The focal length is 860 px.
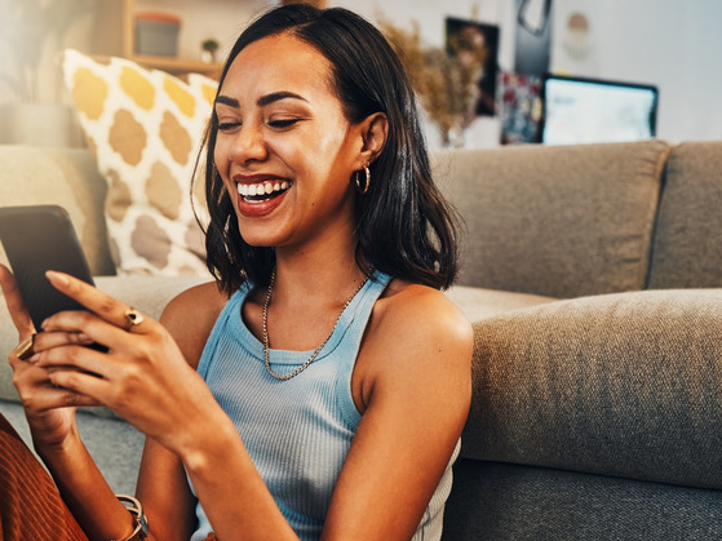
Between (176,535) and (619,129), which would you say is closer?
(176,535)

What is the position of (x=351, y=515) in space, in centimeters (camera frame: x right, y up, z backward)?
(-1, -21, -75)

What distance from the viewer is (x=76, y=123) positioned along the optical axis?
290cm

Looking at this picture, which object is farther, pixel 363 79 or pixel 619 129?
pixel 619 129

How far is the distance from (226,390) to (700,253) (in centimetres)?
111

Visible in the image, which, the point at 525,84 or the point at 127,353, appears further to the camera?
the point at 525,84

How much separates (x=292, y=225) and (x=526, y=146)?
4.20ft

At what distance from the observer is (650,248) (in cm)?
178

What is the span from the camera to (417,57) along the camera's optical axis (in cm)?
364

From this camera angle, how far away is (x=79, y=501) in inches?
31.6

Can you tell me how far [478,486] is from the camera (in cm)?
105

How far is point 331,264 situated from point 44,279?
341mm

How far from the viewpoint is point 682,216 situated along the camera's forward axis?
172 centimetres

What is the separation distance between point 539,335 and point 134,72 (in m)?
1.22

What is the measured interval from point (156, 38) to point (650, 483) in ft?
8.58

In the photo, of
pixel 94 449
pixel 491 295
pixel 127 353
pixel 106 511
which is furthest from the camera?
pixel 491 295

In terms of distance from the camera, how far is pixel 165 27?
3.09m

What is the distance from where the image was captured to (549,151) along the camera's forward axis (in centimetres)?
193

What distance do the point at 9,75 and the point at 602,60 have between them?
2.83m

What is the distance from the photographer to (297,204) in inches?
33.9

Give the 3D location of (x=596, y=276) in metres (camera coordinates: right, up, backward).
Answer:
(0.49, -0.01, -1.78)

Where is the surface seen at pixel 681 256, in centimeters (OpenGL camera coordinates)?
(64, 3, -170)

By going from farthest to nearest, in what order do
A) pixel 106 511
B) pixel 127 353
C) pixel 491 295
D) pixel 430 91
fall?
1. pixel 430 91
2. pixel 491 295
3. pixel 106 511
4. pixel 127 353
